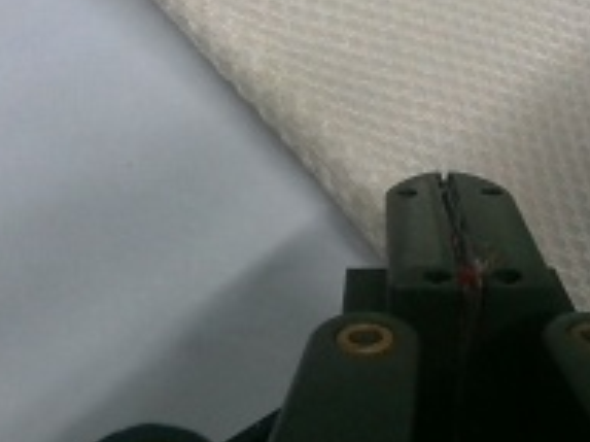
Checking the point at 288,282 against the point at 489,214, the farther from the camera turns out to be the point at 288,282.
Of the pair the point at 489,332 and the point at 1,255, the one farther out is the point at 1,255.
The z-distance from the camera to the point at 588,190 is 5 inches.
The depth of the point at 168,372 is 5 inches.
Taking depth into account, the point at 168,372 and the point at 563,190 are 3 inches apart.
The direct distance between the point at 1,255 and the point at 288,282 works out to 2 inches.
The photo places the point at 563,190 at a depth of 5 inches.
